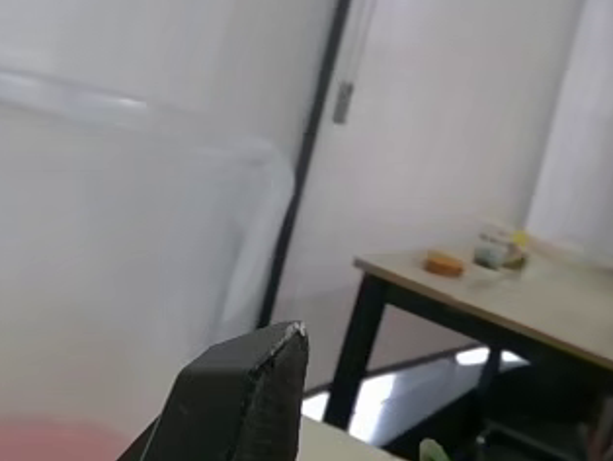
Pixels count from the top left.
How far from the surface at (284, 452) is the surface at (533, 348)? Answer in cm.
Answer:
124
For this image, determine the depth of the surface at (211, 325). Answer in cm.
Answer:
48
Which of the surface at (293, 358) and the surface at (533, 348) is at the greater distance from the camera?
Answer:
surface at (533, 348)
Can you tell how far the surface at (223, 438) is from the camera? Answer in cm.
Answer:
7
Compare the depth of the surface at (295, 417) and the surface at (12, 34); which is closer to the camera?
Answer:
surface at (295, 417)
